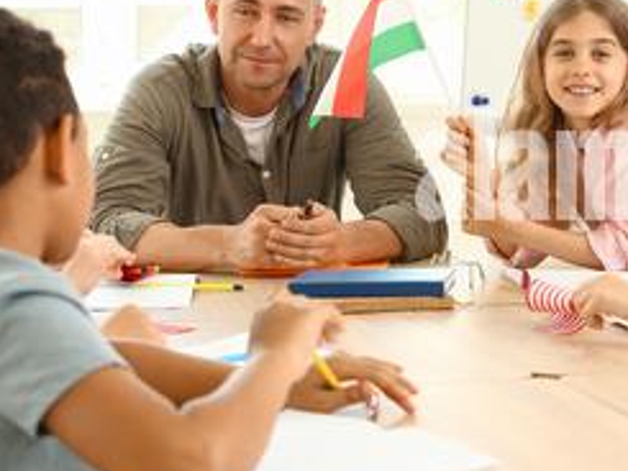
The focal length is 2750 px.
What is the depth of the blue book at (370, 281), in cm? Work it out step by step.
Opposite edges: (288, 283), (453, 281)
True span parallel to the image plane: about 26.9 cm
Span in the image = sqrt((453 - 288)^2 + (283 - 281)^2) = 165 px
Depth = focal length * true span / span in the image = 2750 * 26.9 / 165 = 448.3 cm
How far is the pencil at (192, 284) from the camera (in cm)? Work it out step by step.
Opposite edges: (138, 285), (244, 285)
True span parallel to the image plane: about 18.8 cm
Span in the image = 244 - 138 = 106 px
Depth = focal length * true span / span in the image = 2750 * 18.8 / 106 = 487.7 cm
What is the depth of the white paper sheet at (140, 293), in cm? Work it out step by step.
Opposite edges: (85, 296), (194, 292)
True span parallel to the image plane: about 18.2 cm
Span in the image = sqrt((194 - 85)^2 + (296 - 292)^2) = 109 px
Depth = focal length * true span / span in the image = 2750 * 18.2 / 109 = 459.2 cm
